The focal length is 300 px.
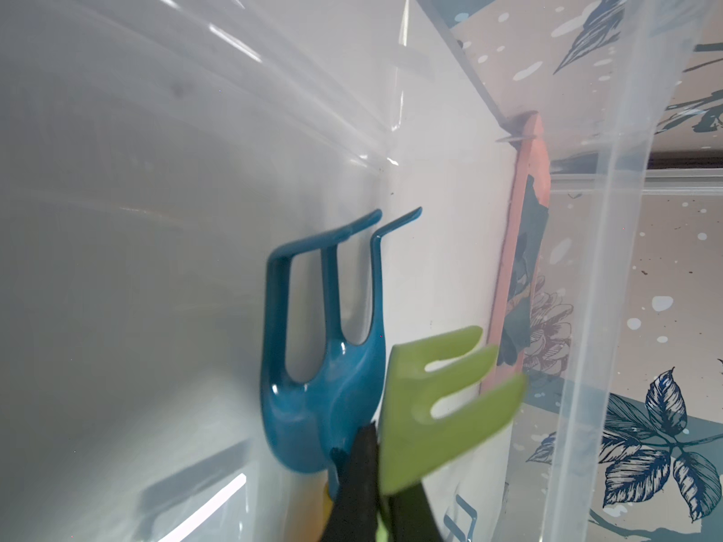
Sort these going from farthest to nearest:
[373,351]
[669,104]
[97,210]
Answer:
[669,104] > [373,351] > [97,210]

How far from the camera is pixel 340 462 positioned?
0.392 feet

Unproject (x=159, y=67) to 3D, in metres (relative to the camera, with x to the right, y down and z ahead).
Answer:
(-0.045, -0.042, 0.070)

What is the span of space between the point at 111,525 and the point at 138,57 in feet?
0.328

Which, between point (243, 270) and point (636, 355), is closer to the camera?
point (243, 270)

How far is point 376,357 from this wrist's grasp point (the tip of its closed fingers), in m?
0.044

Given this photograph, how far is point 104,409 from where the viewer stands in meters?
0.072

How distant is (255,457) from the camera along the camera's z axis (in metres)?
0.107

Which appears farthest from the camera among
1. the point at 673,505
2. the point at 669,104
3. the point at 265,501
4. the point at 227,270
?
the point at 673,505

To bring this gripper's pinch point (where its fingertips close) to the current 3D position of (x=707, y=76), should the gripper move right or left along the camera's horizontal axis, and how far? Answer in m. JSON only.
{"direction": "right", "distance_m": 0.368}

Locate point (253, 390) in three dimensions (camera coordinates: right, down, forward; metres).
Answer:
(-0.035, 0.037, 0.103)

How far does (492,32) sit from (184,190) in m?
0.271

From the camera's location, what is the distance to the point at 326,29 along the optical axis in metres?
0.104

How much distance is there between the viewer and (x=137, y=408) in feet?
0.253

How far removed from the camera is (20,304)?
2.35 inches

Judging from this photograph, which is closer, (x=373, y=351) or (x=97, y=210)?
(x=97, y=210)

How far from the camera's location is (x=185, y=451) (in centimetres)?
8.8

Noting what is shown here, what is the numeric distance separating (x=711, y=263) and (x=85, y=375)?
85.2 cm

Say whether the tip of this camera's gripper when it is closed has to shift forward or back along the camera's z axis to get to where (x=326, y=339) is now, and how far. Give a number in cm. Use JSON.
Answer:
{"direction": "forward", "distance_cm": 2.7}

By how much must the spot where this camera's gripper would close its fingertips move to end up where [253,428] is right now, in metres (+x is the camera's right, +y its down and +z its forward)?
(-0.042, 0.000, 0.009)

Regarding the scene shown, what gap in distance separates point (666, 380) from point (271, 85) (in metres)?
0.851

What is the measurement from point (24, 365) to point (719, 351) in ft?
2.894

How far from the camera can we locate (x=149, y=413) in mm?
80

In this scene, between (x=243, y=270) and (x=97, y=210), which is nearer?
(x=97, y=210)

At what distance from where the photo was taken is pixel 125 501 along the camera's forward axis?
0.078m

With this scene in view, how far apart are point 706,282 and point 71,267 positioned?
33.59 inches

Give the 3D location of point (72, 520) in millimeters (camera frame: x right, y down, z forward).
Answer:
(-62, 51, 71)
